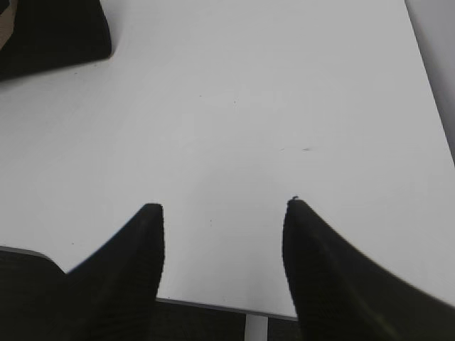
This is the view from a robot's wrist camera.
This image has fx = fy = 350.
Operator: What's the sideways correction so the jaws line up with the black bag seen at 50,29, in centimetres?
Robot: 18.2 cm to the left.
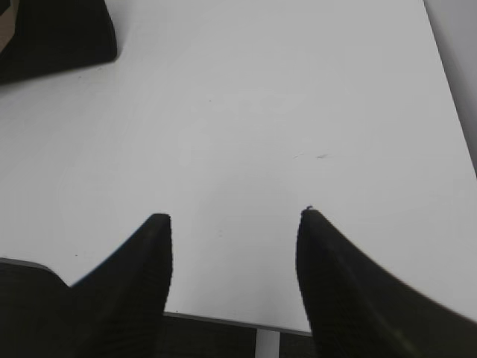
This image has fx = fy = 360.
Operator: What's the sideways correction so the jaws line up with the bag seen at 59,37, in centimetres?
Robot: 17.8 cm to the left.
